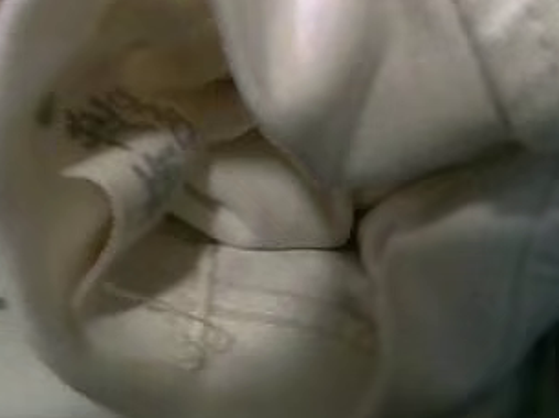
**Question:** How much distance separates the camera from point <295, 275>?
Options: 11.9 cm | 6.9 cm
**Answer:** 6.9 cm

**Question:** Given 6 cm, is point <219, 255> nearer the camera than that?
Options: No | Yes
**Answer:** No

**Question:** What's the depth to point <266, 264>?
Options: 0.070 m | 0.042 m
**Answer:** 0.070 m

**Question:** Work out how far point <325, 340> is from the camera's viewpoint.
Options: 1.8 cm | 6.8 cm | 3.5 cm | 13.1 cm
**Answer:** 6.8 cm

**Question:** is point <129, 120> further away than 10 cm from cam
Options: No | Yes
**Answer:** No

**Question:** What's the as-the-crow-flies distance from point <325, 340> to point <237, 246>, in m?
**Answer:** 0.012 m.

